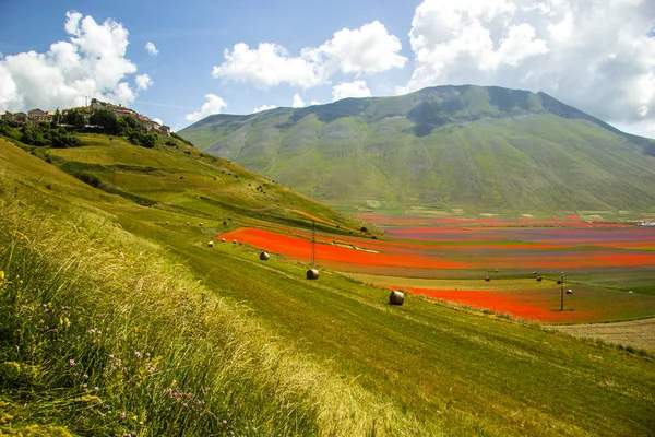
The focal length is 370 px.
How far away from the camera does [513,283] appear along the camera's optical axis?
61.8 metres

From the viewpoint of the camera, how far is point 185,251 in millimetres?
27188

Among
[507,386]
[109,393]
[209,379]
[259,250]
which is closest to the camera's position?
[109,393]

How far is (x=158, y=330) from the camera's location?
6.86 metres

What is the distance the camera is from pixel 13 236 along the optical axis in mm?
6594

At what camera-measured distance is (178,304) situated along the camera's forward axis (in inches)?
320

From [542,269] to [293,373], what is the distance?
80630 mm

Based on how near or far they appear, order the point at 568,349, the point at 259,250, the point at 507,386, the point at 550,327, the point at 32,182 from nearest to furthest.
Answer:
1. the point at 507,386
2. the point at 568,349
3. the point at 32,182
4. the point at 550,327
5. the point at 259,250

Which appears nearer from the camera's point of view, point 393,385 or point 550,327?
point 393,385

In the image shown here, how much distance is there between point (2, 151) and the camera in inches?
2050

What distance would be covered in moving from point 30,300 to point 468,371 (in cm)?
1727

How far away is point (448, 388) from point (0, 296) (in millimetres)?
14767

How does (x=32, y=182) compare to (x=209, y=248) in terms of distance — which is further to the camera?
(x=209, y=248)

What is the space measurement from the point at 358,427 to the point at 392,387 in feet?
19.0

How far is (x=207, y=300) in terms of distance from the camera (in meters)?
9.75

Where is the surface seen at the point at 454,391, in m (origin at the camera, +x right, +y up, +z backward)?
(5.05, -6.87, -14.80)

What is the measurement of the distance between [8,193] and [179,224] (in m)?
44.5

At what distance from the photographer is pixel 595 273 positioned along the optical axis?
72.0 m

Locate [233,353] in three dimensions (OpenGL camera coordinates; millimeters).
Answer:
(-1891, -2700, -7465)

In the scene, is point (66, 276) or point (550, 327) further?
point (550, 327)

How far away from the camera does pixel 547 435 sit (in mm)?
13023

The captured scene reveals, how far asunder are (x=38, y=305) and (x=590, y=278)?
8206 cm

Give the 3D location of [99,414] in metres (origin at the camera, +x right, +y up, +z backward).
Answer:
(-2.85, -2.45, -4.66)
